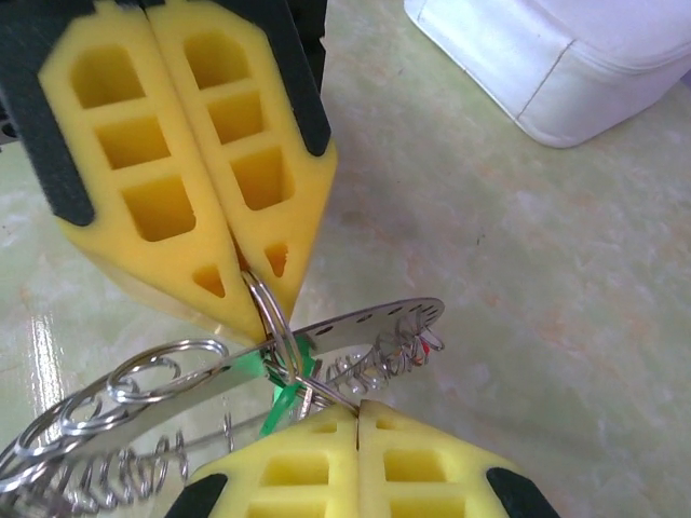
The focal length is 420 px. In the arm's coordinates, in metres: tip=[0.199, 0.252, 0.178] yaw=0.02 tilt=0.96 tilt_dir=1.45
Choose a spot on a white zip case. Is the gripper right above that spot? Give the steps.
White zip case: at (572, 67)
Where the gripper would land: (300, 470)
Offset right in the picture: about 0.199 m
Offset up in the picture: about 0.283 m
Picture right, in the arm's axes = (cos(yaw), sin(yaw)) = (cos(0.02), sin(0.02)) = (1.000, 0.020)
Picture up, in the arm's axes = (-sin(yaw), cos(yaw)) = (-0.020, 1.000)
Move = offset right * picture right + offset up * picture up = 0.199 * (1.000, 0.020) + 0.283 * (-0.020, 1.000) = (0.193, 0.287) m
Target = tip + move = (0.199, 0.252) + (0.193, 0.287) = (0.392, 0.539) m
Distance to move = sqrt(0.193^2 + 0.287^2) = 0.346 m
Lined up (within 0.02 m)? 0.346 >= 0.02, so no
